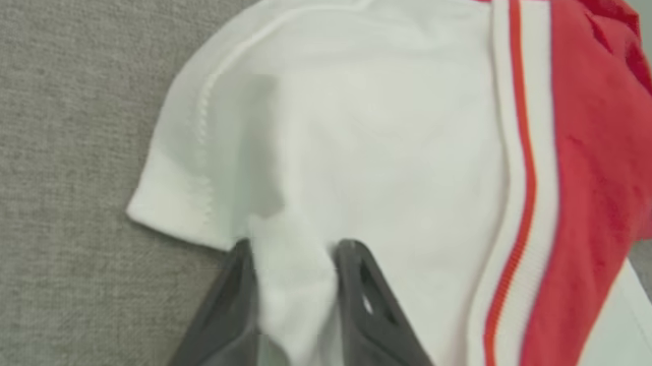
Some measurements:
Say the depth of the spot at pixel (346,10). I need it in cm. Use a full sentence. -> The camera is separated from the spot at pixel (346,10) by 14.1 centimeters.
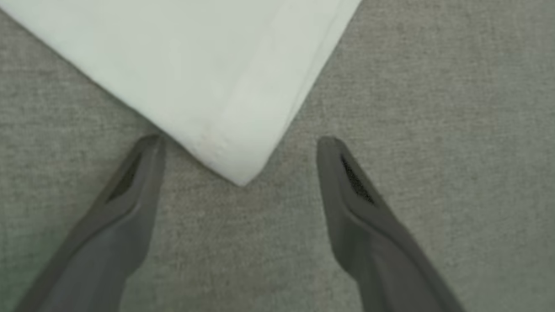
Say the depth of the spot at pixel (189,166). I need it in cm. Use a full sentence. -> The camera is separated from the spot at pixel (189,166) by 9.7 centimeters.
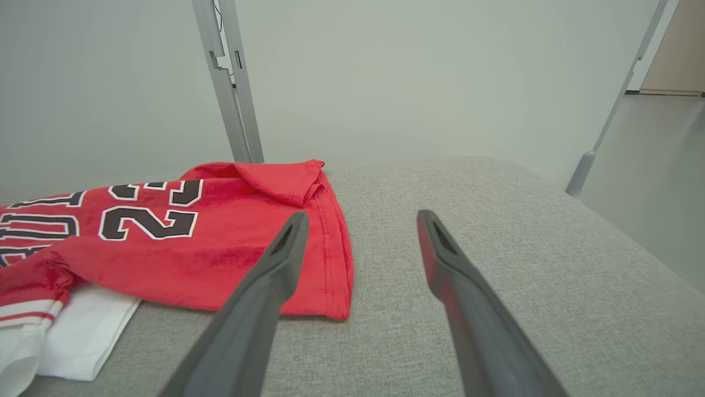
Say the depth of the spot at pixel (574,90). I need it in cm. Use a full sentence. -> The camera is separated from the spot at pixel (574,90) by 70.0 centimeters.
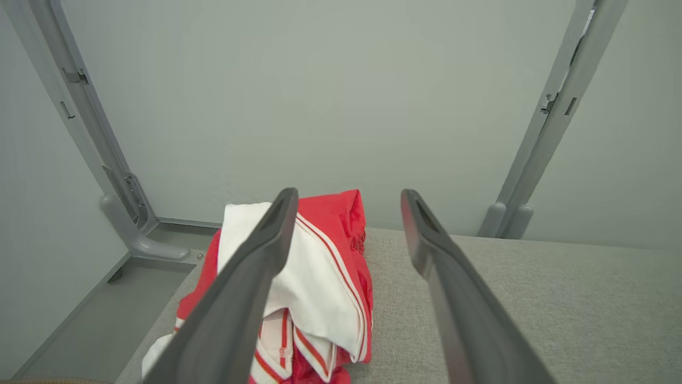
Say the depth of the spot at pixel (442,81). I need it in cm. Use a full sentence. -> The camera is separated from the spot at pixel (442,81) by 49.3 centimeters.
